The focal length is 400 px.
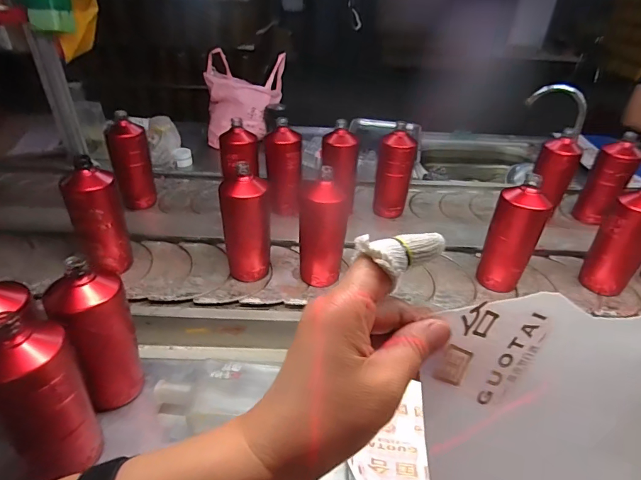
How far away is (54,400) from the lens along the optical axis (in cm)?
38.6

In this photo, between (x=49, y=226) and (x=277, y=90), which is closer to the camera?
(x=49, y=226)

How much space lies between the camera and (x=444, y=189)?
1.060 meters

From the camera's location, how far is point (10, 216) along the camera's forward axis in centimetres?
93.4

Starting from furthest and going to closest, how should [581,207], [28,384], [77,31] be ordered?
[77,31] → [581,207] → [28,384]

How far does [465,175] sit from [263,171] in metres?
0.788

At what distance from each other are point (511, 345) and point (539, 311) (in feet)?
0.092

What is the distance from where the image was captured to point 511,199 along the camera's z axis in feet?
2.159

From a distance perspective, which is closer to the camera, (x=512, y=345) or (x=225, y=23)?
(x=512, y=345)

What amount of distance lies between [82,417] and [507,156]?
1.374 m

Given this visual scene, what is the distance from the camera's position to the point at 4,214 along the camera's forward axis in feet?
3.024

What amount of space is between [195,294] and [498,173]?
3.448 feet

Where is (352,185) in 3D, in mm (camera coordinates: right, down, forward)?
(71, -120, 873)

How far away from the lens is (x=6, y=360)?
356mm

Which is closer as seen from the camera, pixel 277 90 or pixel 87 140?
pixel 87 140

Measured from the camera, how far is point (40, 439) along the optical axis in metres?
0.411

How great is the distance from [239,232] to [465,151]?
1.052 meters

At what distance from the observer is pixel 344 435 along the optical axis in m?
0.186

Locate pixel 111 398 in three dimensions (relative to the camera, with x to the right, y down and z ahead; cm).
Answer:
(-26.5, 20.1, 50.2)

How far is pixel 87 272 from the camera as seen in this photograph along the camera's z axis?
17.77 inches

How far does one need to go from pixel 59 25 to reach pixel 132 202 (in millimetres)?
479

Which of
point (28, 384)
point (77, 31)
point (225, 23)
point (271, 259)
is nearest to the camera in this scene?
point (28, 384)

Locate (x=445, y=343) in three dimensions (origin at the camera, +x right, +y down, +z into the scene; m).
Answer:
(0.073, 0.061, 0.232)
